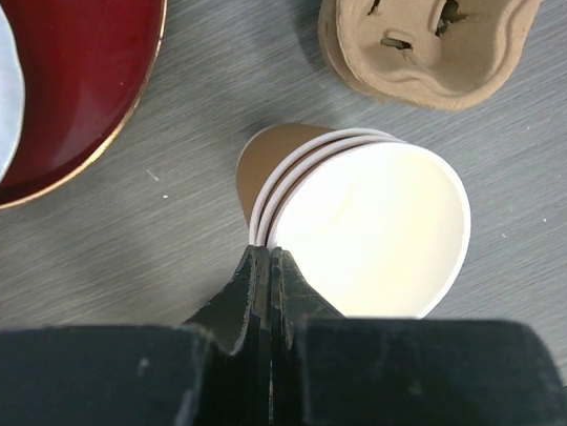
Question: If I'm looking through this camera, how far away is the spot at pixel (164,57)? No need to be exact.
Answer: 267 mm

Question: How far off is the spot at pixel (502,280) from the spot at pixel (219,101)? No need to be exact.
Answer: 269 mm

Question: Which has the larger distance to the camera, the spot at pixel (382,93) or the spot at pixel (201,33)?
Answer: the spot at pixel (201,33)

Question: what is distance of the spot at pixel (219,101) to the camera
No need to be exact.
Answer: 280 mm

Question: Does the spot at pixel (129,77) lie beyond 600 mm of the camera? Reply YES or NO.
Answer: NO

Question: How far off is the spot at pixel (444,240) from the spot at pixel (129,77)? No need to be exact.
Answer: 212 mm

